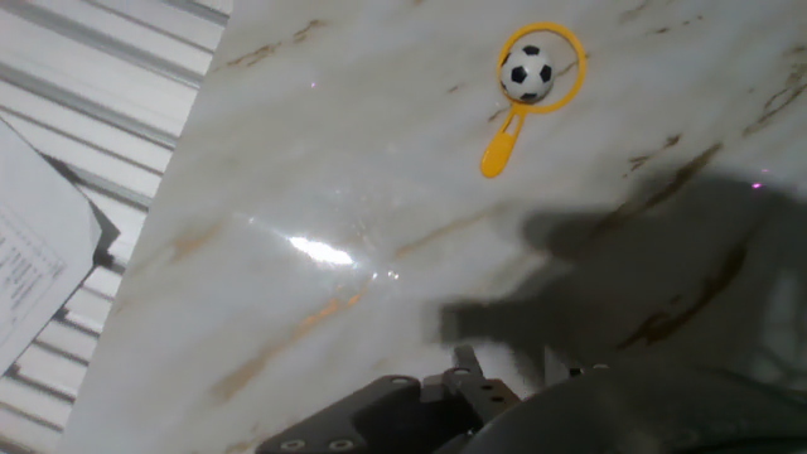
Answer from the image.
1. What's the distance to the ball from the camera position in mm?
The ball sits about 363 millimeters away.
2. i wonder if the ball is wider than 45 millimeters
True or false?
False.
